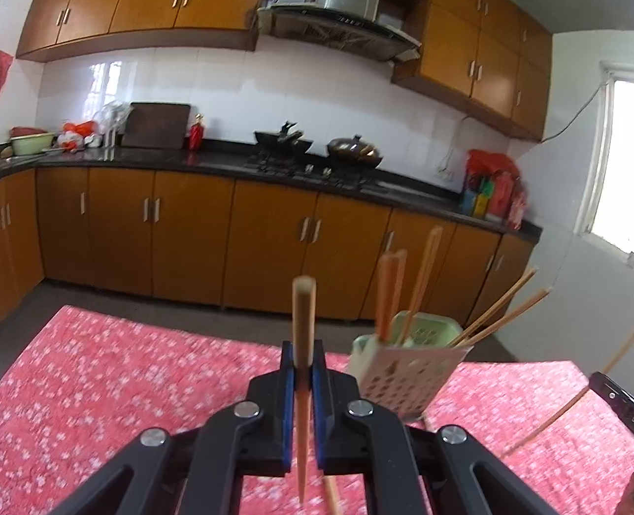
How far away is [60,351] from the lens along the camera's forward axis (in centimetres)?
30.5

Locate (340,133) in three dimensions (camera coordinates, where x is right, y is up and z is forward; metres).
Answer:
(0.153, 0.799, 1.830)

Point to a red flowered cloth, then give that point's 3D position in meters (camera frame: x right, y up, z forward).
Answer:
[107, 389], at (-0.266, -0.164, 0.289)

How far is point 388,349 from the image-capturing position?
0.295 metres

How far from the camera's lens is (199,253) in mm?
1394

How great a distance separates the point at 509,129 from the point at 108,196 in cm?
258.0

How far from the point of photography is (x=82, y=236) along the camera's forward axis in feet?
4.047

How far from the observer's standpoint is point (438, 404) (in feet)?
1.358

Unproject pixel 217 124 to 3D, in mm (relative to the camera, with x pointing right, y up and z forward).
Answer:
(-601, 835, 1681)

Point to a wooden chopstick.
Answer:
(304, 330)

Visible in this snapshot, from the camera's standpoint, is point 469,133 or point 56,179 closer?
point 56,179

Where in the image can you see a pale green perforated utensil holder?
(402, 369)

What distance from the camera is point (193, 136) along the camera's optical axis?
1.603m

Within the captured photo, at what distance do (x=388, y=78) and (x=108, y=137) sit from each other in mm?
1845

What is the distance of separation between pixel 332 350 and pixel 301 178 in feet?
2.798

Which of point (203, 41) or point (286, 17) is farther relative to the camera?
point (203, 41)

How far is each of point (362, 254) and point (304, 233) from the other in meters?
0.323

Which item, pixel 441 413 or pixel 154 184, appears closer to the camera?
pixel 441 413

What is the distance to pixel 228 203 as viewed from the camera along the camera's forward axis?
132.6cm

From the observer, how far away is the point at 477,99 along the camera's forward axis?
58.90 inches
